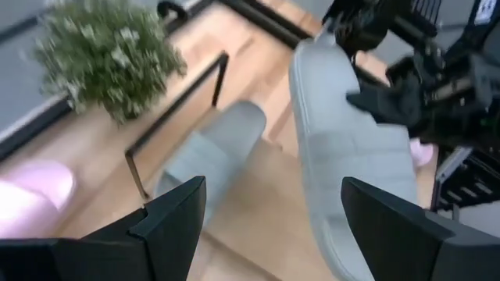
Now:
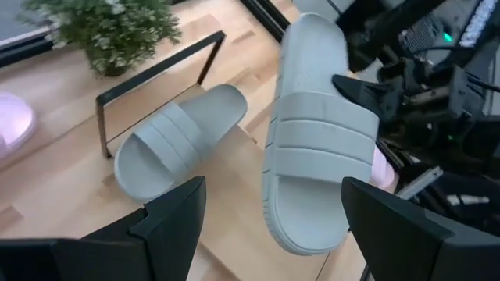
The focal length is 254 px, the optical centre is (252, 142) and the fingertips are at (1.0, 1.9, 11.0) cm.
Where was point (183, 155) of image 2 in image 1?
[216, 182]
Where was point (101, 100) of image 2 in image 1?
[128, 153]
